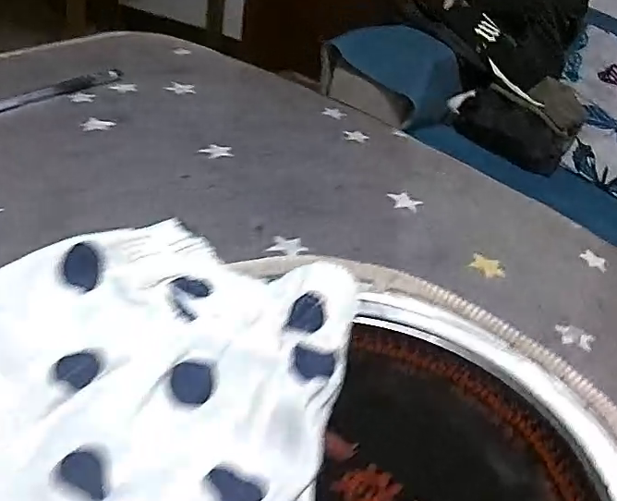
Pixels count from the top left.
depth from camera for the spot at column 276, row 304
approx. 0.281 meters
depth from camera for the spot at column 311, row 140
approx. 0.544 meters
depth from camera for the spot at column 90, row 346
approx. 0.244 meters
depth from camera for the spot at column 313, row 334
approx. 0.269 meters
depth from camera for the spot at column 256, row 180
approx. 0.466 meters
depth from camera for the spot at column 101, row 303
approx. 0.259 meters
